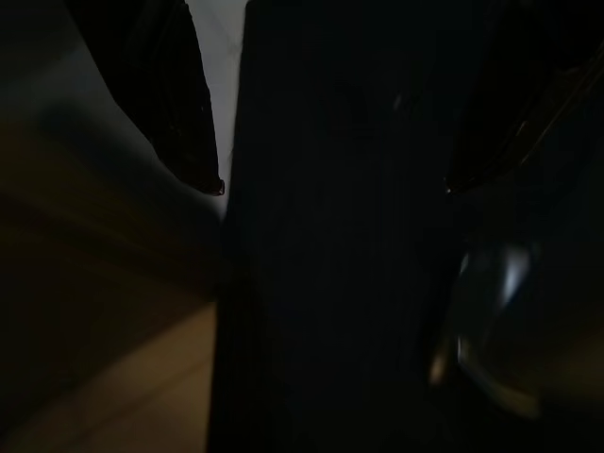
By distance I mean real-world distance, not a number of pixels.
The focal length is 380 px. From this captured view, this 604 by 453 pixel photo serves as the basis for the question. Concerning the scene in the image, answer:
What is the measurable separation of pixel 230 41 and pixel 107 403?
84.9 cm

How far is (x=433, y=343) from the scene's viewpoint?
0.552m

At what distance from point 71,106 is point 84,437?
725 millimetres

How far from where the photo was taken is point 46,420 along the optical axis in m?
0.822

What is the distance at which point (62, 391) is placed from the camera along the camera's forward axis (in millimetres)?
804

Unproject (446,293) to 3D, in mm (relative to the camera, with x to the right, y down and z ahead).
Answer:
(217, 90, 567)

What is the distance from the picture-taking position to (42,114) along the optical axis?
0.804 m

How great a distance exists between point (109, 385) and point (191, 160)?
91.2 centimetres

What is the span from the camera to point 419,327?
0.565 meters

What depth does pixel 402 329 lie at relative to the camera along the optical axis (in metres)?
0.570

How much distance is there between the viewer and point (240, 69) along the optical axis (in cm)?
80.1

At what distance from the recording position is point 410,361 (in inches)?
21.91

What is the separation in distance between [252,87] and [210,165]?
0.745m

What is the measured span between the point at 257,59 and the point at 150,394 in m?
0.758

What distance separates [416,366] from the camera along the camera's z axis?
1.813 ft

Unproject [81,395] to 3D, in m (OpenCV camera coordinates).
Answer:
(-0.495, 0.358, 0.825)

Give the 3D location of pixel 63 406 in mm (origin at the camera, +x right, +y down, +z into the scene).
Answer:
(-535, 381, 825)
